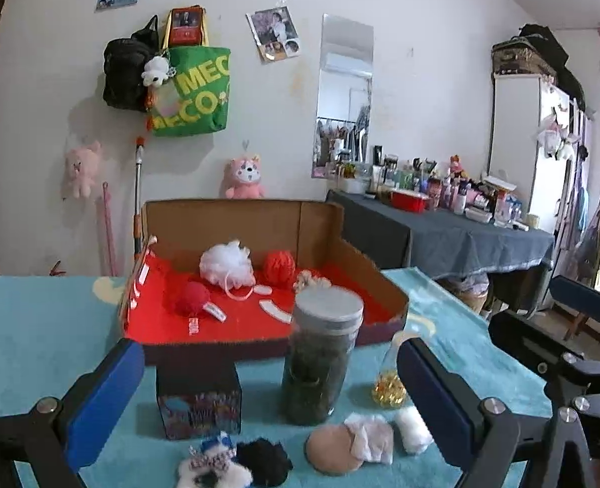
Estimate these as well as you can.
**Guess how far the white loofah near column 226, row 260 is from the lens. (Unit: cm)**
47.3

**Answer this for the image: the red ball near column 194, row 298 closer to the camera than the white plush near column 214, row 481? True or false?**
false

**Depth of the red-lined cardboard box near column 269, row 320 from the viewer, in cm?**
41.7

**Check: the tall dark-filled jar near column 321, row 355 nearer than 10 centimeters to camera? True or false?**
false

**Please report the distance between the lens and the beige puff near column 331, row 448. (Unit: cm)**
22.0

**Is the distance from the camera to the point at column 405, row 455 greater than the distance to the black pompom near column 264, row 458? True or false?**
true

